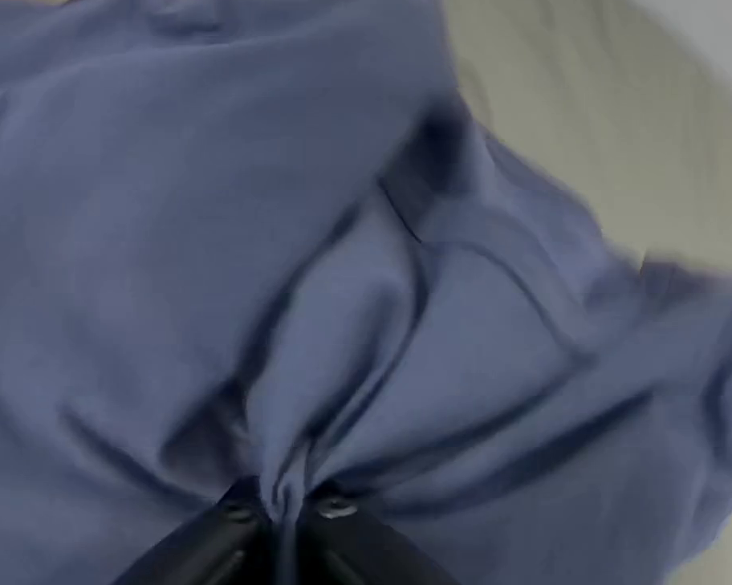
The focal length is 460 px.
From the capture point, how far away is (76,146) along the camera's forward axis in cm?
12.3

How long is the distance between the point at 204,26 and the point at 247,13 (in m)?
0.020

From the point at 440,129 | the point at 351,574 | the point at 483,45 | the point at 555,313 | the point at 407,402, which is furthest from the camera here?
the point at 483,45

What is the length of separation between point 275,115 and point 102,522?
132mm

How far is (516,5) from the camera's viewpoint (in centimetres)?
34.3

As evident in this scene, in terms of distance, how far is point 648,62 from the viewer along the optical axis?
42.7 centimetres

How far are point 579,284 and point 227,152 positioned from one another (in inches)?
5.58

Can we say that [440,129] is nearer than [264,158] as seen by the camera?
No

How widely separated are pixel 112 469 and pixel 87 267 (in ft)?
0.183

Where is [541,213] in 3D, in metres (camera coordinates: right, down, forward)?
(0.075, -0.033, 0.185)

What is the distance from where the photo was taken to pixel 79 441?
0.091m

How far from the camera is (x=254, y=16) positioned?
0.568 ft

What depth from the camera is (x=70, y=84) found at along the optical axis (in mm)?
130

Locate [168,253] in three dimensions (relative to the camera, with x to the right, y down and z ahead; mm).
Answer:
(-54, -11, 116)

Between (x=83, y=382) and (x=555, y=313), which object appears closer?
(x=83, y=382)

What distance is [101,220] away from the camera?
0.116 meters

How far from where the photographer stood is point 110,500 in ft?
0.295

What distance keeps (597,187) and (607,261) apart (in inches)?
2.16

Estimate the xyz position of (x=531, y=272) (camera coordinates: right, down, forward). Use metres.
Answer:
(0.059, -0.007, 0.156)

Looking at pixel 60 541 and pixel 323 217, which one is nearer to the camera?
pixel 60 541

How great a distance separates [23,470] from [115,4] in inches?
8.00

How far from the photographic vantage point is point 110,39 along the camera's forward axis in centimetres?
15.7

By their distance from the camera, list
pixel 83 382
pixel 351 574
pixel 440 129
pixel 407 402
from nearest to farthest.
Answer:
pixel 351 574 < pixel 83 382 < pixel 407 402 < pixel 440 129
